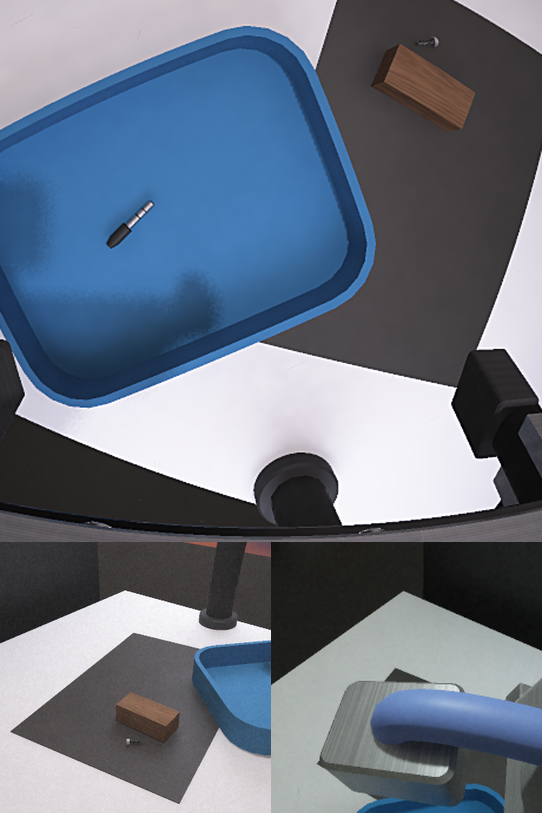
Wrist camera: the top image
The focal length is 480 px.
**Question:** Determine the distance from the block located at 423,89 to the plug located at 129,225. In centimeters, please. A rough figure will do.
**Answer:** 28 cm

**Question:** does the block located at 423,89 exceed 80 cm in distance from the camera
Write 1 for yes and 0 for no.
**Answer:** 0

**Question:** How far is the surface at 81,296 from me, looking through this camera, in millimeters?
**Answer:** 394 mm

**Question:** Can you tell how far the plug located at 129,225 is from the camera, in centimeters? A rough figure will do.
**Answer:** 38 cm

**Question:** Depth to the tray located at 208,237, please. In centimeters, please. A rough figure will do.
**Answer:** 40 cm

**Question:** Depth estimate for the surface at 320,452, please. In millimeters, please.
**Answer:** 479 mm

